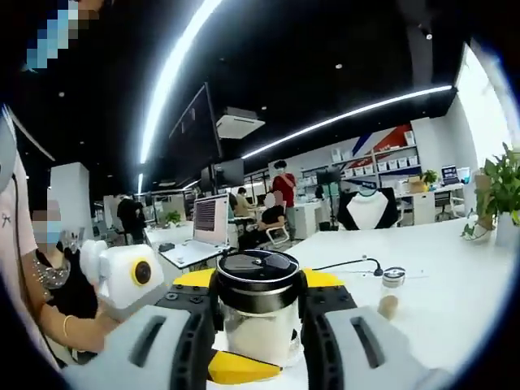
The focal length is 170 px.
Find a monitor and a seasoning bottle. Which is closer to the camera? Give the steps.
Monitor: pixel (228, 171), depth ≈ 211.1 cm
Seasoning bottle: pixel (394, 274), depth ≈ 23.5 cm
Compare the depths: 23.5 < 211.1
Closer to the camera: seasoning bottle
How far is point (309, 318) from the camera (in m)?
0.057
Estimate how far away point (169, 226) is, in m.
2.914
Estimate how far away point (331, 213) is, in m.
3.969
